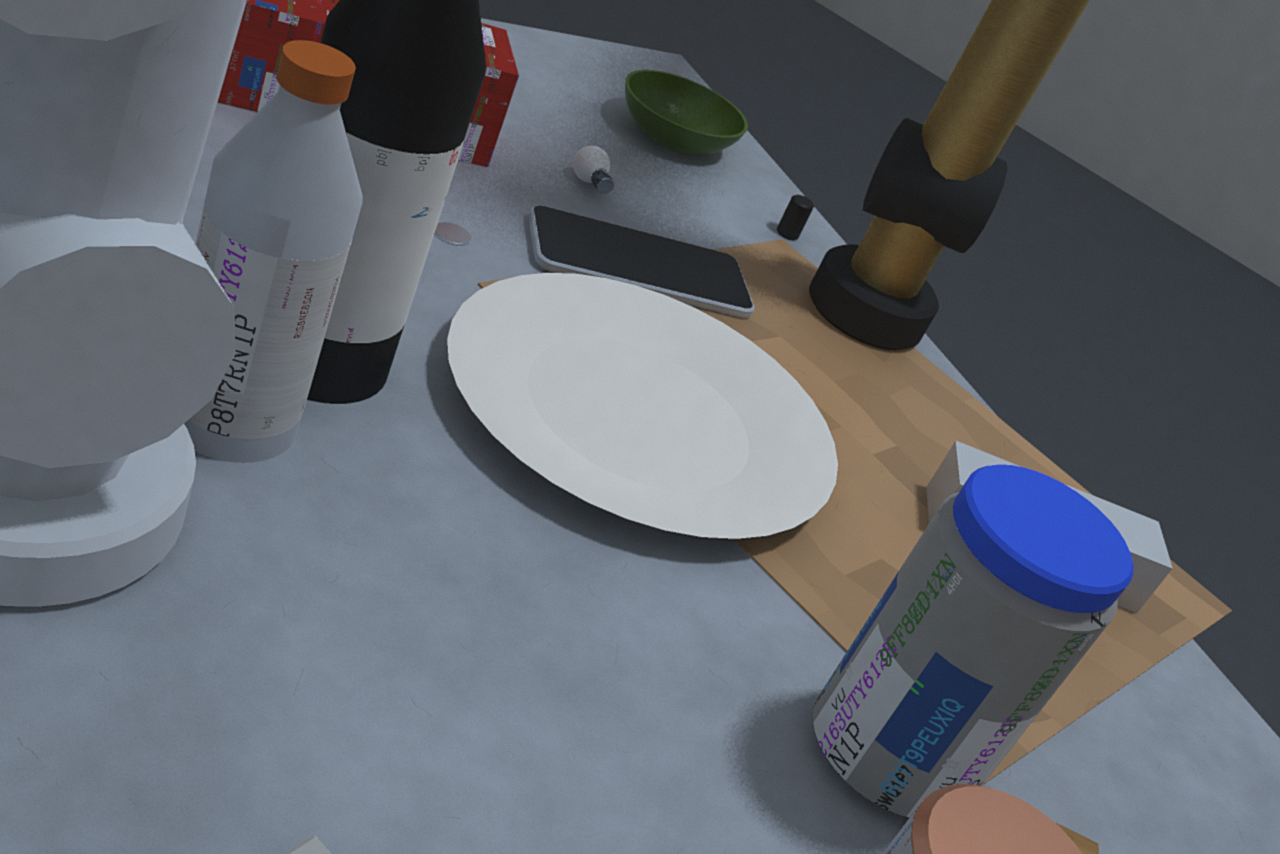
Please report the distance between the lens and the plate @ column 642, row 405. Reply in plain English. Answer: 81.3 cm.
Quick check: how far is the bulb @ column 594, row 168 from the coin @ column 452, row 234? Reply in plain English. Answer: I'd say 15.8 cm.
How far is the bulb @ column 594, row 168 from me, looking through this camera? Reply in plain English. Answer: The camera is 101.2 cm from the bulb @ column 594, row 168.
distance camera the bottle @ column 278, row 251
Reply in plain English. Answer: Roughly 59.2 cm.
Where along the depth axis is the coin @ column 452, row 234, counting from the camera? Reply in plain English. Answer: Its depth is about 89.7 cm.
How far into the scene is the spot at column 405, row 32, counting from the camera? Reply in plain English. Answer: Roughly 60.9 cm from the viewpoint.
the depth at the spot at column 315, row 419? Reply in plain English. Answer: The camera is 70.5 cm from the spot at column 315, row 419.
